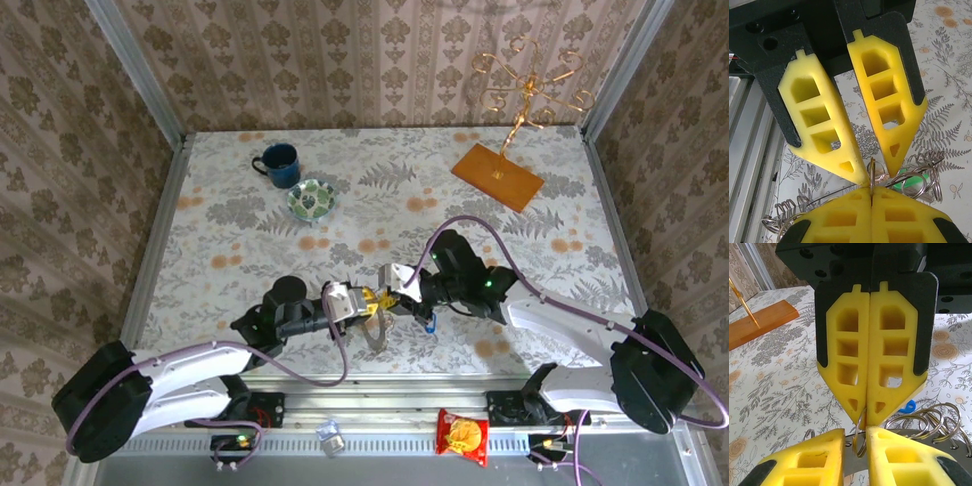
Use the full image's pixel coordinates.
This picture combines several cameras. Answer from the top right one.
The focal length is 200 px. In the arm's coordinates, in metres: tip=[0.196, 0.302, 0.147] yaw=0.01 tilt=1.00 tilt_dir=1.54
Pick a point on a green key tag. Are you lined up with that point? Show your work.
Green key tag: pixel (911, 179)
Spot straight below the gripper: (862, 222)
Gap right in the image ≈ 0.053 m
Gap up in the image ≈ 0.040 m
Image right, in the arm's axes = (cos(yaw), sin(yaw)) = (cos(0.01), sin(0.01)) = (1.000, 0.010)
Image up, in the arm's axes = (-sin(yaw), cos(yaw)) = (-0.010, 1.000)
Move = gap right × image right + gap up × image up = 0.053 × (1.000, 0.010) + 0.040 × (-0.010, 1.000) = (0.053, 0.041) m
New position = tip + move = (0.196, 0.302) + (0.053, 0.041) = (0.249, 0.343) m
Distance to move = √(0.053² + 0.041²) = 0.067 m
Lined up (within 0.02 m)? 0.067 ≥ 0.02, so no
